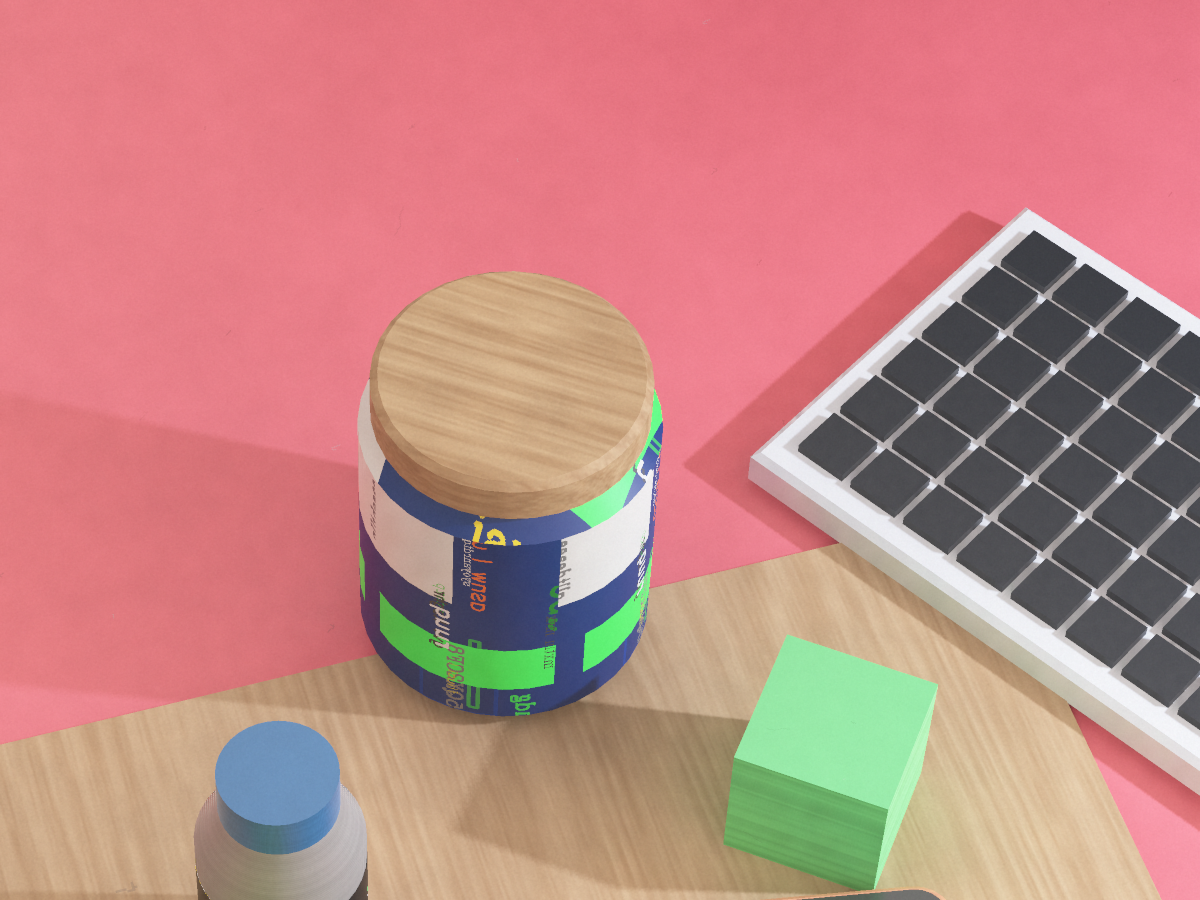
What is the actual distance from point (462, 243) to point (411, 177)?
0.03 metres

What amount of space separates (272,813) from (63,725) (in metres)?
0.14

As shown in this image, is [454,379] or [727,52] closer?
[454,379]

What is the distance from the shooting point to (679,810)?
40.45 inches

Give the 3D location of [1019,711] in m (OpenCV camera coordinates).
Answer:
(0.115, 0.072, 1.052)

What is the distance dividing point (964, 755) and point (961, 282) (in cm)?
16.0

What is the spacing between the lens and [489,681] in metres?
1.02

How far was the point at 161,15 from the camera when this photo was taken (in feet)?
3.95

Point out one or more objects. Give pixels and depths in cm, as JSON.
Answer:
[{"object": "jar", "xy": [507, 493], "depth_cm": 96.4}, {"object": "bottle", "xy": [280, 821], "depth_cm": 91.2}]

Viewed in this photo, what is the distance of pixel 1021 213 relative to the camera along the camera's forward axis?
1.15 meters

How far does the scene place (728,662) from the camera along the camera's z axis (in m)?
1.06

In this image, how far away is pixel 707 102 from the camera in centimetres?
119.1

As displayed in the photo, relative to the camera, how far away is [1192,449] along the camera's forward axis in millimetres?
1093

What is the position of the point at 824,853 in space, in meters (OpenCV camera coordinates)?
(0.059, 0.106, 1.007)

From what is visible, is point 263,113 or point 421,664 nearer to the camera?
point 421,664

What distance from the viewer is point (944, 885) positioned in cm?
101.6

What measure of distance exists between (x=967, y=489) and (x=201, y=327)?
231mm
